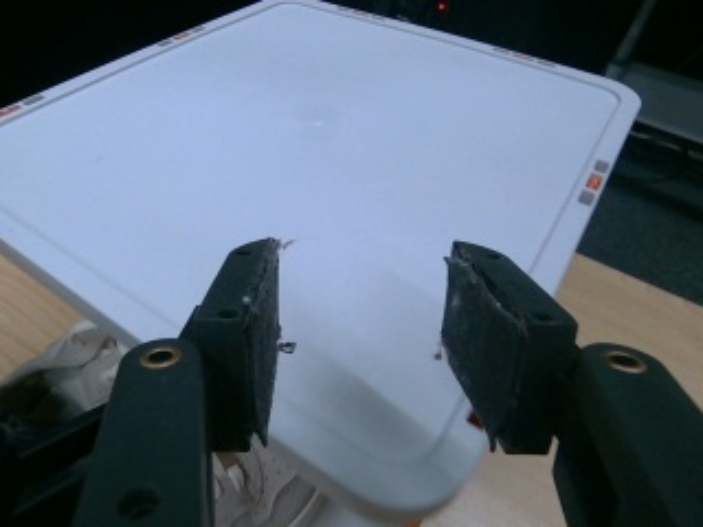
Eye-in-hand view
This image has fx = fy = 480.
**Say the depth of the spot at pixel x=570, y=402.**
About 72 mm.

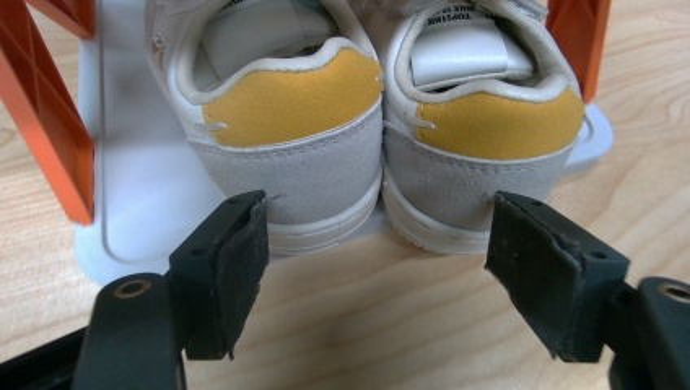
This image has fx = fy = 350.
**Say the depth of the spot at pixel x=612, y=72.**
About 213 mm.

